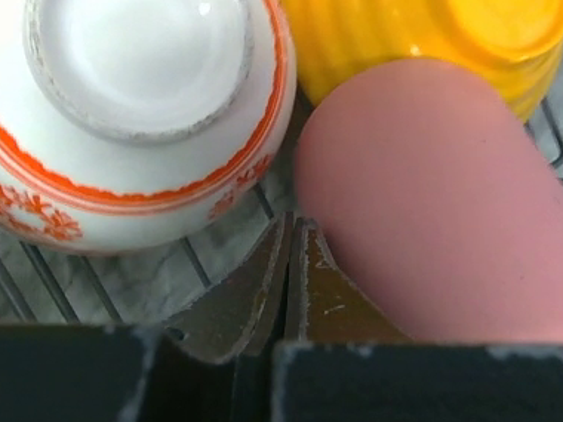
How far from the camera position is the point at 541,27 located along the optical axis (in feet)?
0.59

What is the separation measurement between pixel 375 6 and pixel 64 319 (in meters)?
0.15

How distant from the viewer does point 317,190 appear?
0.499 feet

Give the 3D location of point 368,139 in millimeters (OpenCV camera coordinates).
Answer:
(22, -18, 146)

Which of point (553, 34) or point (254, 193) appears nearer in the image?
point (553, 34)

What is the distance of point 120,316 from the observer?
0.21 meters

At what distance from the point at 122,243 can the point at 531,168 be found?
0.326ft

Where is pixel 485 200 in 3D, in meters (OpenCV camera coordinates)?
(0.043, -0.002, 0.121)

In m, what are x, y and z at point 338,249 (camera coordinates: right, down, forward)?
(0.013, 0.009, 0.136)

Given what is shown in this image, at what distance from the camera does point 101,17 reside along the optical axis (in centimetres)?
12.2

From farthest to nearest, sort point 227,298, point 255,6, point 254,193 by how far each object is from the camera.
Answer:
point 254,193, point 255,6, point 227,298

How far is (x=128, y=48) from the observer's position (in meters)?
0.12

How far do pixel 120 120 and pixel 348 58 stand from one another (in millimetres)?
84

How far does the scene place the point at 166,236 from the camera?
5.86 inches

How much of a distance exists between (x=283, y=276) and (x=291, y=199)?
0.13 metres

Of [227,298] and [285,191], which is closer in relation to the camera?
[227,298]

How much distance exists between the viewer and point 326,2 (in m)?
0.18

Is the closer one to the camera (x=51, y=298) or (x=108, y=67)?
(x=108, y=67)

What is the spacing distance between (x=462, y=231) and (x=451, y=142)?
27 millimetres

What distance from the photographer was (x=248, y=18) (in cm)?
13.5

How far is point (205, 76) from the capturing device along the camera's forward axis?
13.1 cm

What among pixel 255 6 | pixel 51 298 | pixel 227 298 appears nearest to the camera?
pixel 227 298

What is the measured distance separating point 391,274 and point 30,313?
136 mm
